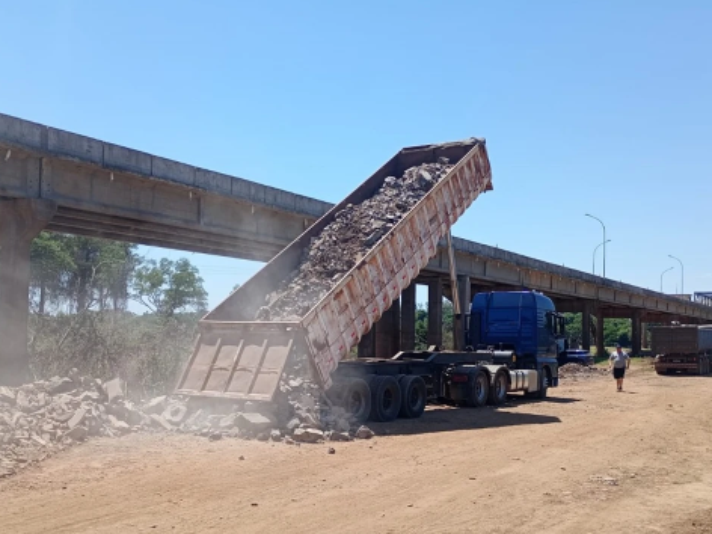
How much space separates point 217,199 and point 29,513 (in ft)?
56.1

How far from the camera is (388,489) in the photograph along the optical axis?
915 cm

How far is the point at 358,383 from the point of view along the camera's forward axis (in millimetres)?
14891

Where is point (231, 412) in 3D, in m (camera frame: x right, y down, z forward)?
(-2.07, 2.42, 13.05)

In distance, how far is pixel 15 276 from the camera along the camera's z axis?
1877cm

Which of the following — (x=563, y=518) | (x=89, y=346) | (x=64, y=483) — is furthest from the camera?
(x=89, y=346)

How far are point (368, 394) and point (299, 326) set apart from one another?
9.60 ft

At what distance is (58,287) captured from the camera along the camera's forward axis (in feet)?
172

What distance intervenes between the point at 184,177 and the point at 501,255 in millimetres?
23862

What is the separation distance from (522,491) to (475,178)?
1124 cm

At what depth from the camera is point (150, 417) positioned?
13037 millimetres

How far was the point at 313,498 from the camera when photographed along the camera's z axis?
8.63m

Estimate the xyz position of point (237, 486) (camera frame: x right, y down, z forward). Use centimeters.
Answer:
(-139, 257, 918)

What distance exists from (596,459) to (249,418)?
210 inches

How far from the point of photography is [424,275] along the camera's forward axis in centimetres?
3861

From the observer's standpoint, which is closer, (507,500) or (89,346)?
(507,500)

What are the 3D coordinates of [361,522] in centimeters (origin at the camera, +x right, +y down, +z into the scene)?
(5, 249, 762)

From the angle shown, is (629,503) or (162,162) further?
(162,162)

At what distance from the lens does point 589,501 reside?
8.59 meters

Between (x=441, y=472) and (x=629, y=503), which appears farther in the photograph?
(x=441, y=472)

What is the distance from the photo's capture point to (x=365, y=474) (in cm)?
1006

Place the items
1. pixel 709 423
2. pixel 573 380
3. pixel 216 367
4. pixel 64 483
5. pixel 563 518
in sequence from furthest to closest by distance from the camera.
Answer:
pixel 573 380, pixel 709 423, pixel 216 367, pixel 64 483, pixel 563 518

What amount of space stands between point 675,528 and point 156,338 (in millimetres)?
19412
